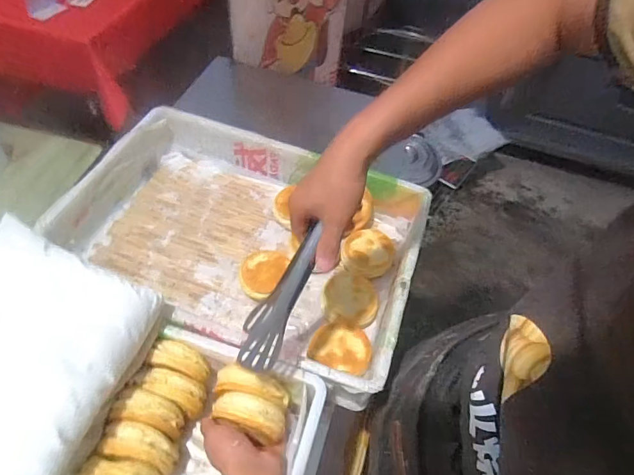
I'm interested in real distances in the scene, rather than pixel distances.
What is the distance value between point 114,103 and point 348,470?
167.8cm

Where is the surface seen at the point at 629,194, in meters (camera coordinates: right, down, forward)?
(1.619, -0.220, 2.177)

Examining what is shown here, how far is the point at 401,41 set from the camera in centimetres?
217.1

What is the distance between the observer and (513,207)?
7.225 feet

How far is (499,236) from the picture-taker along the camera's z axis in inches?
80.40

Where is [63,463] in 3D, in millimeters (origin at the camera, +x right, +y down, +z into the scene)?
(-272, 243, 451)

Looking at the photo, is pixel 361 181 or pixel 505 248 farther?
pixel 505 248

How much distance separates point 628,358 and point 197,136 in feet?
2.67

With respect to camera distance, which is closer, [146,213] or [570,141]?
[146,213]

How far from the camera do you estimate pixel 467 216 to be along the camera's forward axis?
6.922ft

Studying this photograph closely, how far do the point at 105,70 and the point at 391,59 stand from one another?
4.316ft

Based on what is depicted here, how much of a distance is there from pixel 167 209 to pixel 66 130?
146.7 cm

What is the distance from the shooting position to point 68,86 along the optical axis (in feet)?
5.62

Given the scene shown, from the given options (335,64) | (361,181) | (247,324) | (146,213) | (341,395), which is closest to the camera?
(361,181)

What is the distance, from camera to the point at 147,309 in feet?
1.81

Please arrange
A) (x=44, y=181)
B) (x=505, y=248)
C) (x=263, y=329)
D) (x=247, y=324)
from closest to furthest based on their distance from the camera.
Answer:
(x=263, y=329) < (x=247, y=324) < (x=44, y=181) < (x=505, y=248)

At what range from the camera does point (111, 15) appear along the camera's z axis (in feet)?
5.72

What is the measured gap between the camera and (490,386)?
1.199 ft

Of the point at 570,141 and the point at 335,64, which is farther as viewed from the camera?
the point at 570,141

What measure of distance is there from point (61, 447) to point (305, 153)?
0.61m

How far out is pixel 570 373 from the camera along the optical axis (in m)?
0.29

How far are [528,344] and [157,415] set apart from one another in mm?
461

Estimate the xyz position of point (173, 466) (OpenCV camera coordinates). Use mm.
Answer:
(-192, 307, 562)
